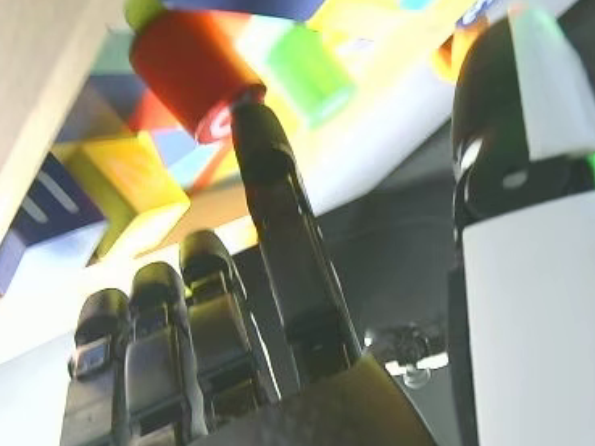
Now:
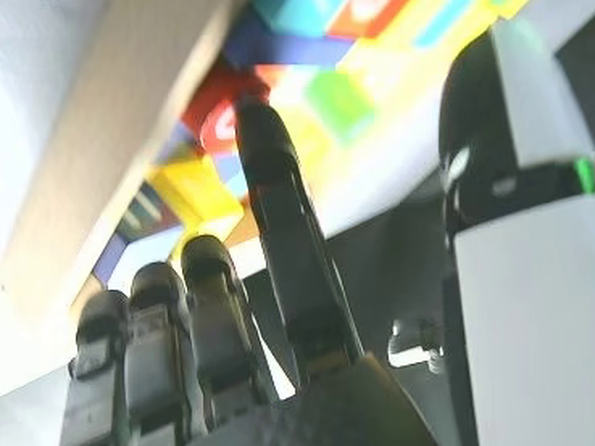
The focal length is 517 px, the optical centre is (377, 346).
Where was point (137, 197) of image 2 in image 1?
[42, 182]
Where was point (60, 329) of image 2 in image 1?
out of view
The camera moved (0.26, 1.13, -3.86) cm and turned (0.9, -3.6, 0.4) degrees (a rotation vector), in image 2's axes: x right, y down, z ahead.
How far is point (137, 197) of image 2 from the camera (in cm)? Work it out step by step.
In image 1: (42, 182)
Lens distortion: too large to triangulate
Estimated depth ≈ 18.9 cm
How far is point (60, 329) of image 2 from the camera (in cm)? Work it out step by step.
In image 1: out of view, so can't triangulate
Estimated depth ≈ 20.0 cm
